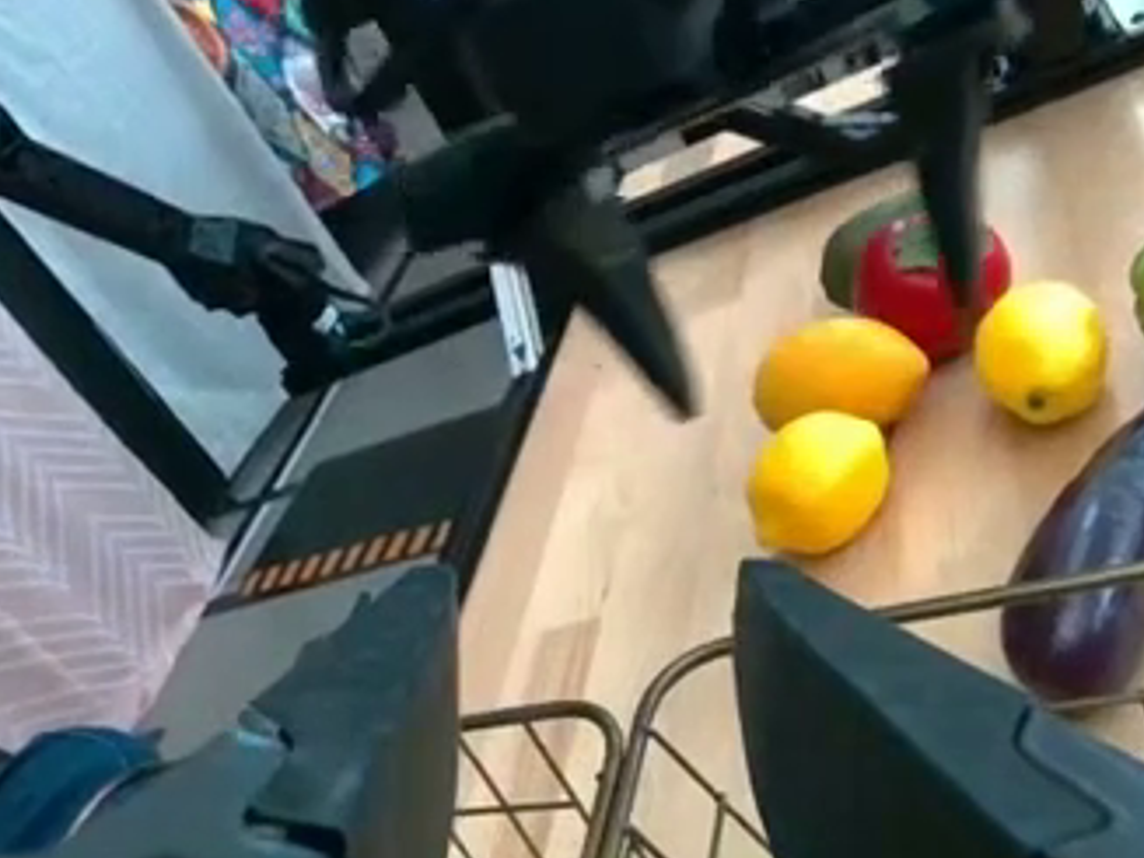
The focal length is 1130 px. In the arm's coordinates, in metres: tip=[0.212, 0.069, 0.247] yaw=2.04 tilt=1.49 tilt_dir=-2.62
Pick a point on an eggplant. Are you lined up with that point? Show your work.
Eggplant: at (1124, 527)
Where the gripper would land if it went straight down: below the picture
Gap right in the picture ≈ 0.106 m
Gap up in the picture ≈ 0.212 m
Picture right, in the arm's axes = (cos(yaw), sin(yaw)) = (cos(2.04), sin(2.04)) = (-0.452, 0.892)
Picture up, in the arm's axes = (-sin(yaw), cos(yaw)) = (-0.892, -0.452)
Move = gap right × picture right + gap up × picture up = 0.106 × (-0.452, 0.892) + 0.212 × (-0.892, -0.452) = (-0.237, -0.001) m
Target = tip + move = (0.212, 0.069) + (-0.237, -0.001) = (-0.025, 0.068) m
Distance to move = √((-0.237)² + (-0.001)²) = 0.237 m
Lined up (within 0.02 m)? 0.237 ≥ 0.02, so no
